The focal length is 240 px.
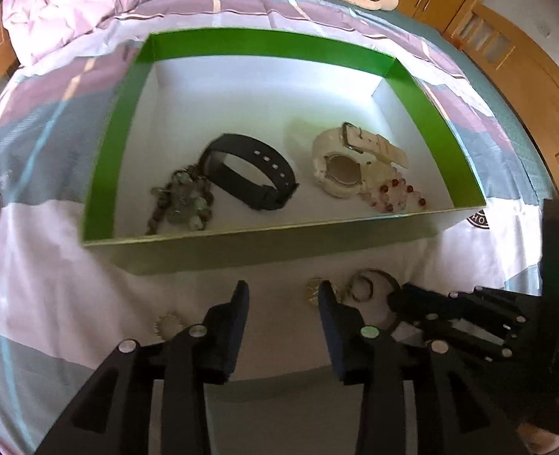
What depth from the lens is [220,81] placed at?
8.67 inches

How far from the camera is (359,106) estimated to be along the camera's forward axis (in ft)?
0.846

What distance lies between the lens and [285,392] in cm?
13.5

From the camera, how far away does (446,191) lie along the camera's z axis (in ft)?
0.622

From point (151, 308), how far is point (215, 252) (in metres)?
0.072

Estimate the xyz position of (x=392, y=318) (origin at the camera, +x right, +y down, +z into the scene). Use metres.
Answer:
(0.092, 0.075, 0.170)

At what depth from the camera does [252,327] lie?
0.487 ft

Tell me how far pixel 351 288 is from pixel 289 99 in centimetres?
20.1

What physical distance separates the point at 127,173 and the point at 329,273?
16.4 cm

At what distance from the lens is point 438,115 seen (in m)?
0.180

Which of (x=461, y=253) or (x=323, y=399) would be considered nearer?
(x=323, y=399)

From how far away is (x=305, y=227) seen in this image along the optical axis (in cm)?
10.5

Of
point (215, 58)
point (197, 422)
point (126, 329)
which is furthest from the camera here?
point (215, 58)

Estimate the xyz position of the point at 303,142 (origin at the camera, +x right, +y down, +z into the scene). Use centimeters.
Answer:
(2.3, -8.0, 21.6)

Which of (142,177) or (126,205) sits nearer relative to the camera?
(126,205)

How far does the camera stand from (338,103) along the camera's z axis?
0.822ft

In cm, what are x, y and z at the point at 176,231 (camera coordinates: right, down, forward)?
(-7.3, 0.3, 15.9)

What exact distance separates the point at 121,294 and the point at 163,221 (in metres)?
0.061

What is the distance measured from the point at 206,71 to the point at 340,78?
15.5cm

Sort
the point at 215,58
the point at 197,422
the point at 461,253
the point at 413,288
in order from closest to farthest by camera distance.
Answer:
1. the point at 197,422
2. the point at 413,288
3. the point at 215,58
4. the point at 461,253

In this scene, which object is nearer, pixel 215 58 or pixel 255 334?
pixel 255 334

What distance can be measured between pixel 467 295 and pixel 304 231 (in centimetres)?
14.4

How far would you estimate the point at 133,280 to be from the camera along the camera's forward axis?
141mm
